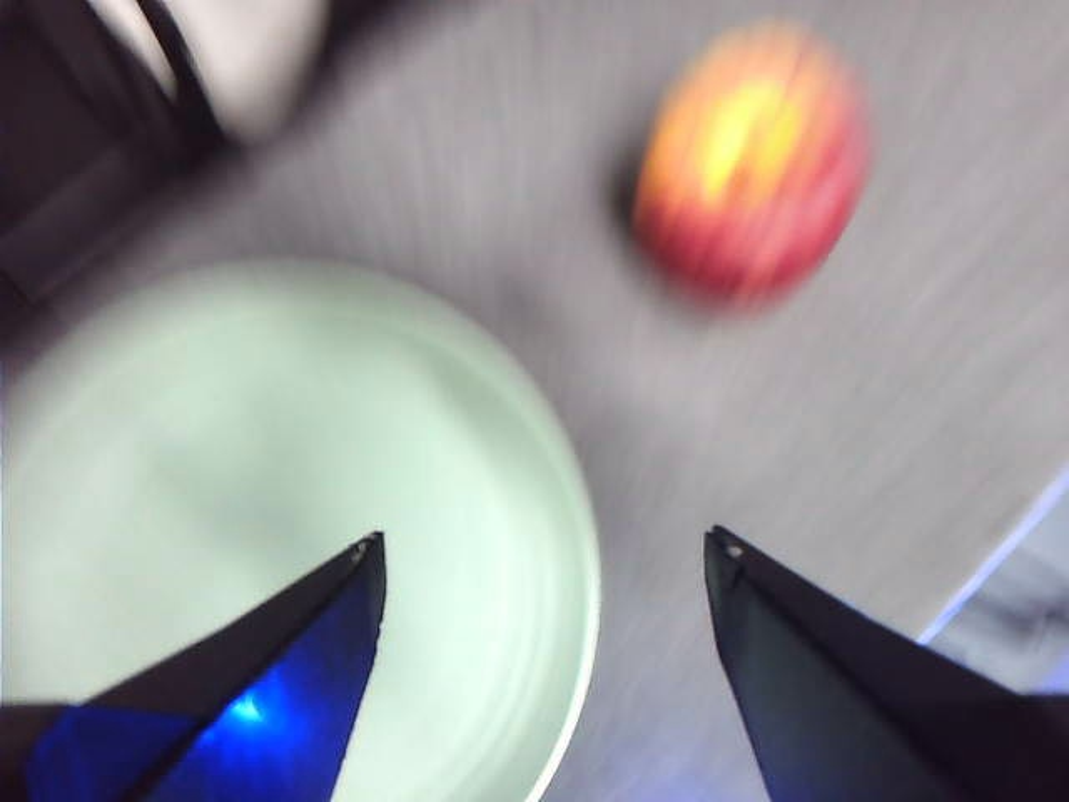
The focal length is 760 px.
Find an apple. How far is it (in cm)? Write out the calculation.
Position in the image: (752, 159)
Edges: (654, 130), (858, 198)
Span in pixels = √((858 − 654)² + (198 − 130)²) = 215 px
Physical span ≈ 6.5 cm
Distance from the camera = focal length × physical span ÷ span in pixels = 760 × 6.5 ÷ 215 = 23.0 cm
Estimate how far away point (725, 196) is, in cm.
22.8
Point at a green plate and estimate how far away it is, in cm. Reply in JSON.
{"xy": [286, 503], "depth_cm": 25.9}
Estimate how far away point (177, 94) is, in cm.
26.0
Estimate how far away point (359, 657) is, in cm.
8.8
